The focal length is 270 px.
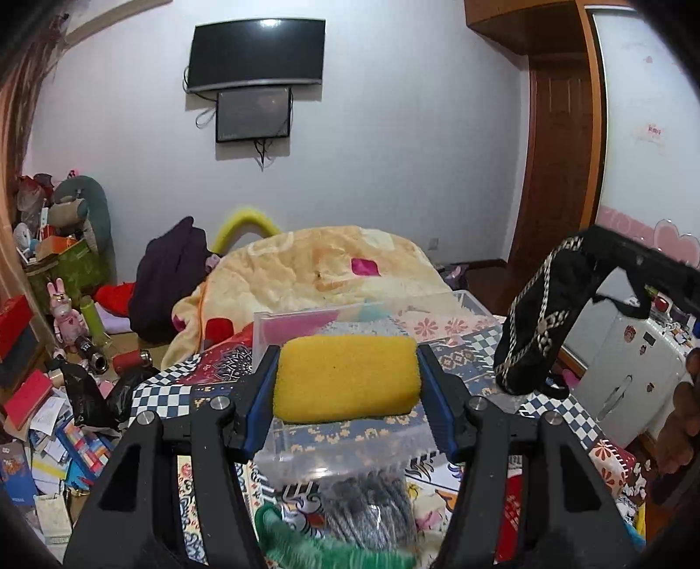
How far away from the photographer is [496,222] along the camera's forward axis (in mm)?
2035

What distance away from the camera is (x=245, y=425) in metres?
0.068

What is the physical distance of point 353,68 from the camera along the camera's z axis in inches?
46.57

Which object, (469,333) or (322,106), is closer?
(469,333)

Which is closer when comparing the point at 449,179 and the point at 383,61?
the point at 383,61

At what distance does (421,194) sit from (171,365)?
5.528 ft

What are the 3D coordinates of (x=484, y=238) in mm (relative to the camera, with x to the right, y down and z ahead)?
(1131, -372, 2063)

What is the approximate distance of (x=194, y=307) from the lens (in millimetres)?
605

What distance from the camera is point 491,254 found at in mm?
2183

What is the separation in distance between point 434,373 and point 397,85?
5.719 ft

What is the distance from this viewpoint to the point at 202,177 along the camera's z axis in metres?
1.227

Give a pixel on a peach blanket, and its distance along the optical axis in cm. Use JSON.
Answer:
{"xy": [320, 272], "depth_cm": 75.4}

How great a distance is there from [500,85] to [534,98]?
342 mm

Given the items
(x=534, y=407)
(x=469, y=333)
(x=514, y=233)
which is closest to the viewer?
(x=534, y=407)

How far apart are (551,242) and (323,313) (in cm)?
213.7

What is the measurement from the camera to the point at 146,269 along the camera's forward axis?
2.185 feet

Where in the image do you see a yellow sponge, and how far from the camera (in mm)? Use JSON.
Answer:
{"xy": [346, 379], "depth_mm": 98}

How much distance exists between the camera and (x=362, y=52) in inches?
44.85

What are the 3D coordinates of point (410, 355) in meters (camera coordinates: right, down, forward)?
(0.025, 0.030, 0.107)

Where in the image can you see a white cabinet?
[630, 363]

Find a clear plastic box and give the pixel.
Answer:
(350, 455)
